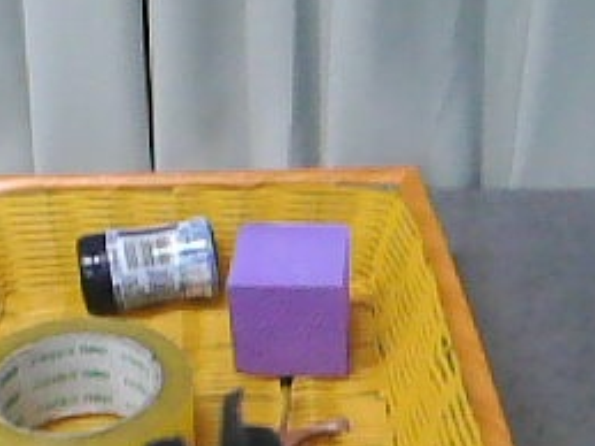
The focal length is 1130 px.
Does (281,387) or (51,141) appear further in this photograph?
(51,141)

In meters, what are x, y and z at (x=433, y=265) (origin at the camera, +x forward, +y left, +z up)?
(0.590, -0.069, -0.022)

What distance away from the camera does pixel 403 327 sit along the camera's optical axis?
1.967 ft

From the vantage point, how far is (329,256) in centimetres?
59.0

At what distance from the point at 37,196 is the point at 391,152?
0.282 metres

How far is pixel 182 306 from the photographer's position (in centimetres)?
65.4

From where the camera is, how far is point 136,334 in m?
0.548

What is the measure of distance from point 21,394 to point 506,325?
0.288m

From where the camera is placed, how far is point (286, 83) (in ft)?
2.629

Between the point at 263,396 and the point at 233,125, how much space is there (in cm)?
28.8

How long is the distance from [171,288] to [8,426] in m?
0.168

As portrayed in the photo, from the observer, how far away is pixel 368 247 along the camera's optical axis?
676 mm

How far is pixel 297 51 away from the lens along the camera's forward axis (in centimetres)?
79.7

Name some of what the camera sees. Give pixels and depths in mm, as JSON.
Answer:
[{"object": "tape", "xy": [74, 403], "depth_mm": 562}]

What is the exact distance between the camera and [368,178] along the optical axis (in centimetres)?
67.7

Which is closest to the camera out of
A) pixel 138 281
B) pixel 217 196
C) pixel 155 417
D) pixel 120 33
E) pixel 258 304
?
pixel 155 417

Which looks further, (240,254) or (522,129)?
(522,129)

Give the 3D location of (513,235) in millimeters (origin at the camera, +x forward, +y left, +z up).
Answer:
(771, -143, -8)
